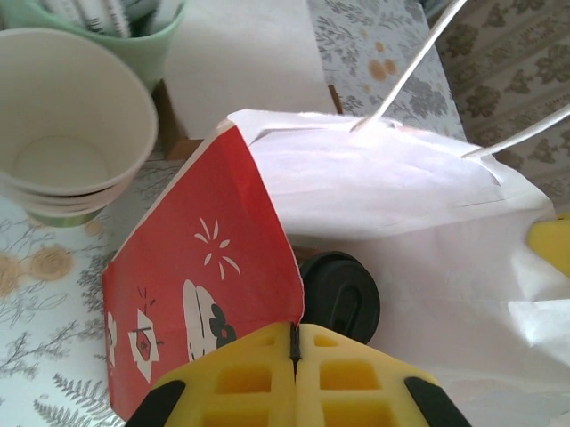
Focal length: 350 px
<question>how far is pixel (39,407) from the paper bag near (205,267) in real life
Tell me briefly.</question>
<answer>Best guess: 24.1 centimeters.</answer>
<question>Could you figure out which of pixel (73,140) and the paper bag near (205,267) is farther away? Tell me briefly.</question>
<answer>Pixel (73,140) sits farther back.</answer>
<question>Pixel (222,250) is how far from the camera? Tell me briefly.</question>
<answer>Depth: 11.6 centimeters.</answer>
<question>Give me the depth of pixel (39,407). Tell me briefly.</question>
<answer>Depth: 25.9 centimeters.</answer>
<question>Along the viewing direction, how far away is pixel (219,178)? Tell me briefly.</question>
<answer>Maybe 11.0 centimeters.</answer>
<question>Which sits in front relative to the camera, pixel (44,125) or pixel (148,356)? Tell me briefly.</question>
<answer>I'd say pixel (148,356).</answer>
